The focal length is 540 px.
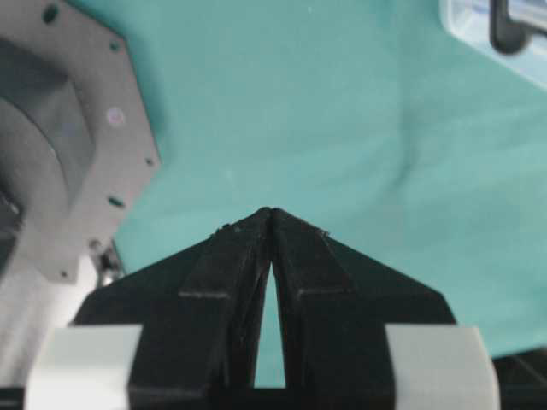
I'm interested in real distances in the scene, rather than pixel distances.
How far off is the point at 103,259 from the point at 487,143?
12.15 inches

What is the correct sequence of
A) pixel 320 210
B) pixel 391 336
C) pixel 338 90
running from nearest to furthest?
pixel 391 336 < pixel 338 90 < pixel 320 210

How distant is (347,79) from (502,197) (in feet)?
0.58

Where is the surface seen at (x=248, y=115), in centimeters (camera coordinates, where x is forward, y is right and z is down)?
(38.2, -1.2, -6.0)

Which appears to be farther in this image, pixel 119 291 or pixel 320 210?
pixel 320 210

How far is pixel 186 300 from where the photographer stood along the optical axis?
0.09 metres

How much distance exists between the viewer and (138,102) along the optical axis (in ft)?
1.16

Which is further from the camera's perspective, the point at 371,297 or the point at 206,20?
the point at 206,20

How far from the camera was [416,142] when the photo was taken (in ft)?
1.35

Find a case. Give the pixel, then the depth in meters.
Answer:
(479,35), 0.340 meters

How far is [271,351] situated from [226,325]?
1.381 feet

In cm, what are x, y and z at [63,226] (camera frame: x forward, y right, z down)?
(39.8, -14.7, 1.9)

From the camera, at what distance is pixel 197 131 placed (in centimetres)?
38.3

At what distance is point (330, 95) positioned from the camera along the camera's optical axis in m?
0.38

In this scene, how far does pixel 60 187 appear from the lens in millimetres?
335

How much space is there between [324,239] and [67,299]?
354mm

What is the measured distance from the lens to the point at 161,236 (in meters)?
0.42

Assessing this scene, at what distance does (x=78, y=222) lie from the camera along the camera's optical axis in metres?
0.40
